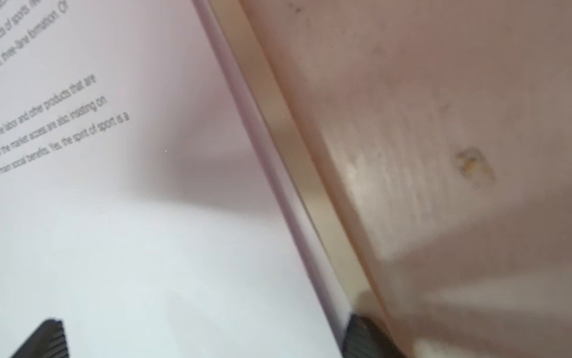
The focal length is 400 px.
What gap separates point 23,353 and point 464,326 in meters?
0.10

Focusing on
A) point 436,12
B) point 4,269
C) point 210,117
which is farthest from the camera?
point 4,269

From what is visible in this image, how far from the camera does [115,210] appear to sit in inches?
4.86

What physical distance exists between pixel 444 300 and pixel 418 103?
45 mm

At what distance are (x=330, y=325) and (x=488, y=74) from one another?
0.07 m

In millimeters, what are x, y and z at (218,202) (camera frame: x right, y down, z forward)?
(-19, 6, 111)

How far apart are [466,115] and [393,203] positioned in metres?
0.02

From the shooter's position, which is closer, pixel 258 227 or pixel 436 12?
pixel 436 12

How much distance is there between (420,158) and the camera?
9.0 centimetres

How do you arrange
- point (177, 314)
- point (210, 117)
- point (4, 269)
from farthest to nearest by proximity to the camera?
point (4, 269) > point (177, 314) > point (210, 117)

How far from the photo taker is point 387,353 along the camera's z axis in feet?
0.29

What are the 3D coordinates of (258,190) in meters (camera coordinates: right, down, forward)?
(-0.008, 0.002, 0.106)

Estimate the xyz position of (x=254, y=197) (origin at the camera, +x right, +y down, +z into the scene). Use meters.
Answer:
(-0.009, 0.004, 0.107)

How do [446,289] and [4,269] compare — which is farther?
[4,269]

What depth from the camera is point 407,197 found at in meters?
0.10

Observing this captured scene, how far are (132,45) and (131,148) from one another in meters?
0.03

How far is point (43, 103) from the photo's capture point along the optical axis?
0.11m

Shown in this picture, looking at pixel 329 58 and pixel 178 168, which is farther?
pixel 178 168

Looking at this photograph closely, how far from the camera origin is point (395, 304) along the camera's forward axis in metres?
0.11

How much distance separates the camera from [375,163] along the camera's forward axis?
3.67 inches

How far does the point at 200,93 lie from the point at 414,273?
6.3 centimetres

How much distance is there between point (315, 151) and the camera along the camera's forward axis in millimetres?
96

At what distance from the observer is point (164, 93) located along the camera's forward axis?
9.8 cm
